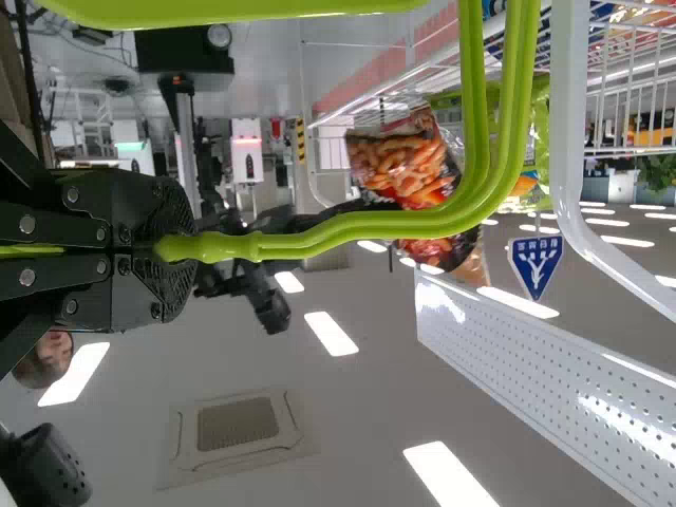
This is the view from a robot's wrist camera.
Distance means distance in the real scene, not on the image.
How far are the point at (152, 64) and the point at (202, 75) from each other?
30 centimetres
Need to know how much deeper the point at (152, 64) is than the point at (661, 285).
219 centimetres
which one is more distant the point at (151, 72) or the point at (541, 119)
The point at (151, 72)
depth from camera for the point at (217, 446)
259 centimetres
From the camera, how far is the point at (147, 39)?
248 centimetres
Give me the range from the camera to the point at (202, 75).
266 centimetres
I want to know how far the point at (661, 285) is from the point at (147, 39).
288 centimetres
